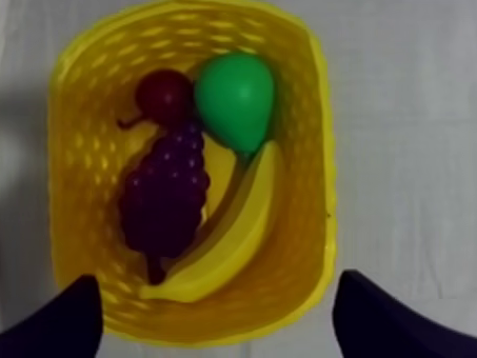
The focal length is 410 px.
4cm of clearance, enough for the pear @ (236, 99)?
No.
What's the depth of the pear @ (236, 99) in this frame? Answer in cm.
29.7cm.
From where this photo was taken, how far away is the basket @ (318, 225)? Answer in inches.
10.2in.
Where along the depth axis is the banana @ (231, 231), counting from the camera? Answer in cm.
31.1cm.
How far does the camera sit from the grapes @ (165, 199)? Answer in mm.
316mm.
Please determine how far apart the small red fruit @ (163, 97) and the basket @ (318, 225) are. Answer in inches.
6.0in.
